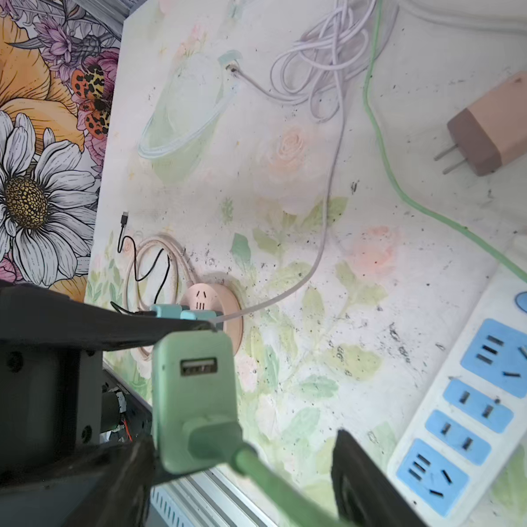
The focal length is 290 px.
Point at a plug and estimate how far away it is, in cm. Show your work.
Location: (512, 119)
Edges: (475, 102), (513, 159)
Span in the image = sqrt((513 - 475)**2 + (159 - 102)**2) = 69 px
Real span ~ 4.5 cm
Depth = focal length * real span / span in the image = 290 * 4.5 / 69 = 18.9 cm
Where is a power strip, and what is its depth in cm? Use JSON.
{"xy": [512, 355], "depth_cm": 17.9}
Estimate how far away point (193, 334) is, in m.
0.101
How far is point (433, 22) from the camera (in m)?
0.246
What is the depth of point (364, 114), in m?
0.280
